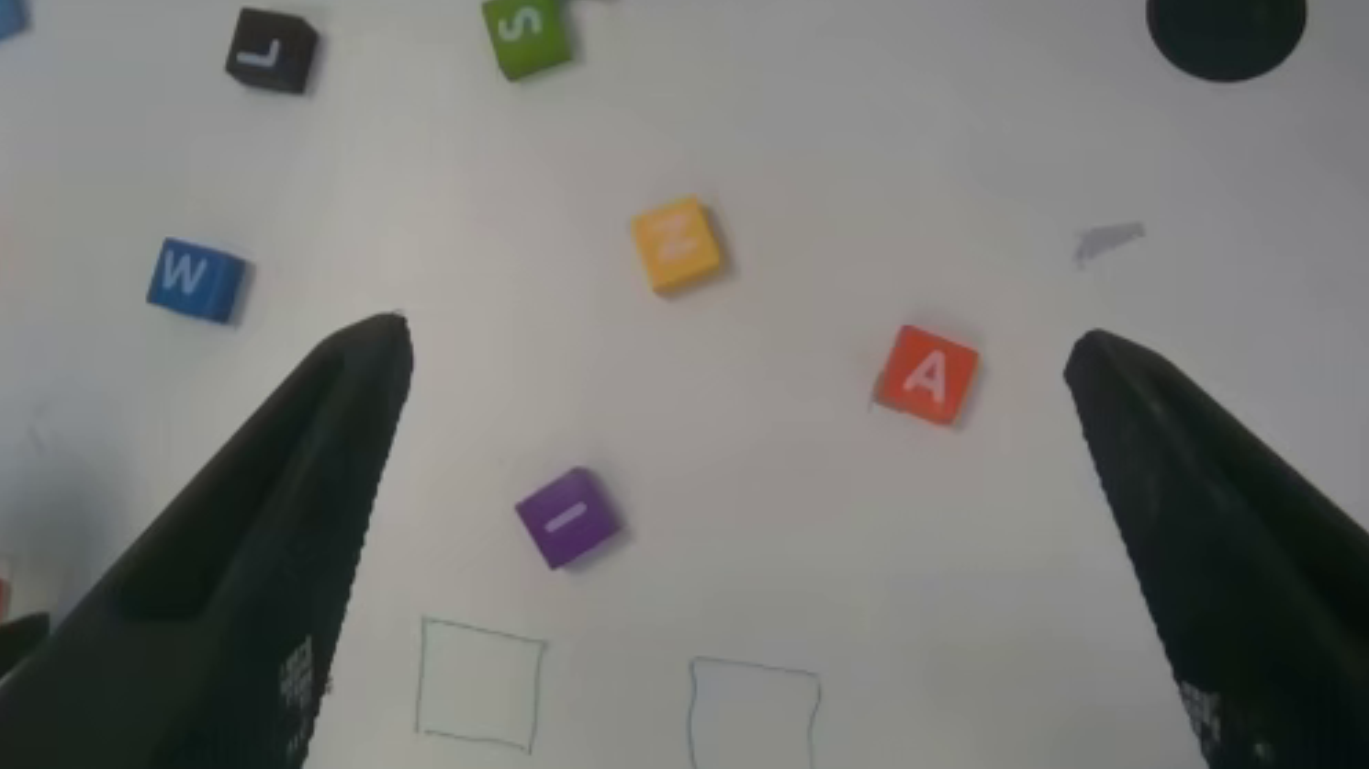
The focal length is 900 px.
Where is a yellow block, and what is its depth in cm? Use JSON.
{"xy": [670, 230], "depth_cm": 35.2}
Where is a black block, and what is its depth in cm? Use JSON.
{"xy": [274, 45], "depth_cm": 37.8}
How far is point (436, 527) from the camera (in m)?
0.37
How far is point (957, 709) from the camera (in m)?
0.34
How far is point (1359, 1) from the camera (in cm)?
34.6
